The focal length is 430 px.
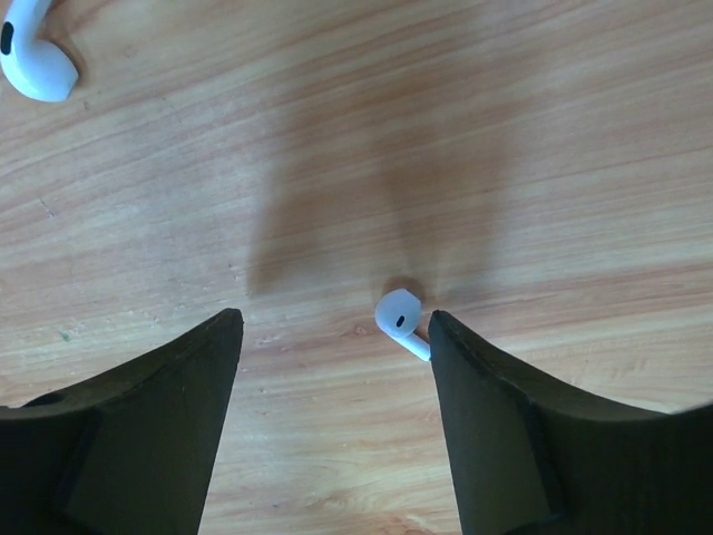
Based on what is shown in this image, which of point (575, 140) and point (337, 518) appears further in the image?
point (337, 518)

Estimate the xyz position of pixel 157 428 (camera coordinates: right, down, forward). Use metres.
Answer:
(-0.039, 0.033, 0.086)

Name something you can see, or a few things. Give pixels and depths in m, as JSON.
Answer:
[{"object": "white earbud", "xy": [399, 318], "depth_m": 0.151}]

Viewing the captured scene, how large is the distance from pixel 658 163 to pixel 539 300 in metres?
0.055

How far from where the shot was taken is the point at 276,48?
0.116m

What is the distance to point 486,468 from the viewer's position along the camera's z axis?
8.8 centimetres

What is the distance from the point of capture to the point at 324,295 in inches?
6.18

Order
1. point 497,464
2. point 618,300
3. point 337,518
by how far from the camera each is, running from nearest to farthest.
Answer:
point 497,464
point 618,300
point 337,518

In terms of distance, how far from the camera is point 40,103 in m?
0.129

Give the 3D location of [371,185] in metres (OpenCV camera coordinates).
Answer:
(0.006, -0.024, 0.134)

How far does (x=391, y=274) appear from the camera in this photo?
0.493 feet

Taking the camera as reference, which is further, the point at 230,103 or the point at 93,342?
the point at 93,342

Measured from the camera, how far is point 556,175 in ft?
0.420

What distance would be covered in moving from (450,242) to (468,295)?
0.023 metres

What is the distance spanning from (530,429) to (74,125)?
14.7cm

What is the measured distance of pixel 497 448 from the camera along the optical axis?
0.268ft

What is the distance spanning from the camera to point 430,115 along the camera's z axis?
122 millimetres

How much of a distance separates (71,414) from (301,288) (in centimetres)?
9.8
